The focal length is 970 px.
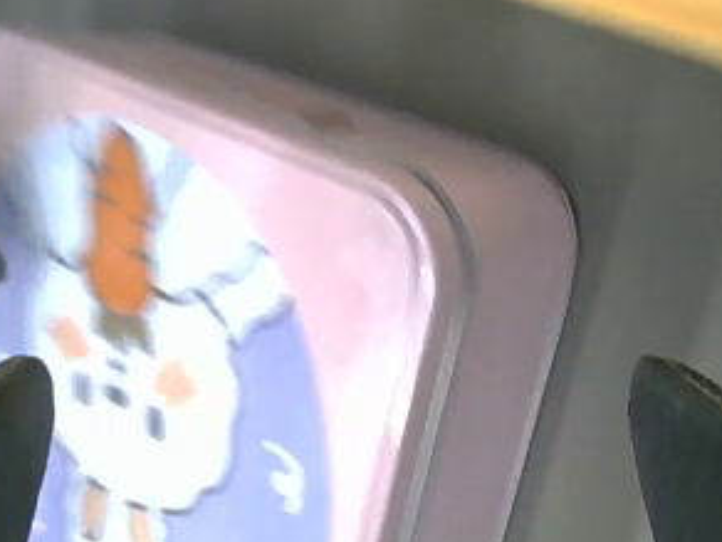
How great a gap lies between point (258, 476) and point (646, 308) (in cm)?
9.8

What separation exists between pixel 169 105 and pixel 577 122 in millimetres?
98

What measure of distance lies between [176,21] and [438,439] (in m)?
0.179

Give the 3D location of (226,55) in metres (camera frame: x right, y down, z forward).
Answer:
(-0.042, -0.068, 0.304)

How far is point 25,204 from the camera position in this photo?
0.279m

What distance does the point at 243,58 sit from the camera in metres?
0.300

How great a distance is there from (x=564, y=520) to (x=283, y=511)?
0.241 ft

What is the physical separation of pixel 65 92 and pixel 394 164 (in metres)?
0.107

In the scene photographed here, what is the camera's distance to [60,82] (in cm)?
26.2

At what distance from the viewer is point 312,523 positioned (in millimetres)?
218

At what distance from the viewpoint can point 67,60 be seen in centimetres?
25.9

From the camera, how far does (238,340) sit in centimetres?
22.7

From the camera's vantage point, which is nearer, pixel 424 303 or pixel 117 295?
pixel 424 303

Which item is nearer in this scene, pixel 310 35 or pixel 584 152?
pixel 584 152

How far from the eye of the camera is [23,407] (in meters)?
0.135

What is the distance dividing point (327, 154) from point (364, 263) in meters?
0.025

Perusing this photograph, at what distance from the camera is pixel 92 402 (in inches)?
10.57

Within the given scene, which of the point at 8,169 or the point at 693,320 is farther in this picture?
the point at 8,169

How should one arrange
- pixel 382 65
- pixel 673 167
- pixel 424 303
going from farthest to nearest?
pixel 382 65 → pixel 673 167 → pixel 424 303

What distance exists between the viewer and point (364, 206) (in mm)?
198

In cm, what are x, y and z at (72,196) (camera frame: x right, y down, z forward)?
(-7.8, -2.0, 26.3)

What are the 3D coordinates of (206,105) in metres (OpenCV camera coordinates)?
(-0.037, -0.039, 0.229)

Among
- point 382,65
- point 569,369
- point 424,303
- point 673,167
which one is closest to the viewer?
point 424,303
